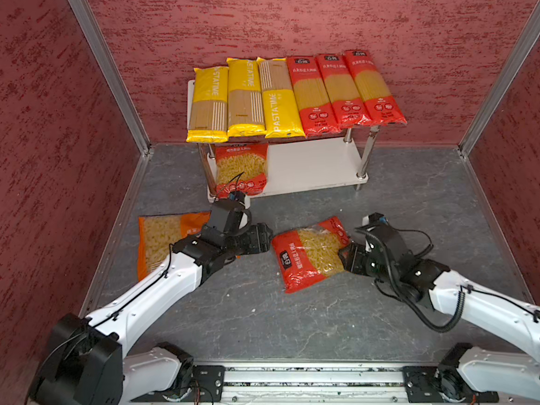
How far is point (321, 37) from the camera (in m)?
0.941
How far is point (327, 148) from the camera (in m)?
1.169
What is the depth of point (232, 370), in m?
0.787
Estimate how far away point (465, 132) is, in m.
1.227
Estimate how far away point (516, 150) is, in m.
1.005
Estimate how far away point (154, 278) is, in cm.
52.1
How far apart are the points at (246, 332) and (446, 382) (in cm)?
45.0
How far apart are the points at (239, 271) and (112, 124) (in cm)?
61.2
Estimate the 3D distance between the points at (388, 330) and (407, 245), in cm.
25.1
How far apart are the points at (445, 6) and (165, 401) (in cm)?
115.9
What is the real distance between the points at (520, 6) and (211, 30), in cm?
82.3
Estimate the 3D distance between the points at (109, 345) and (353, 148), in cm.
91.0
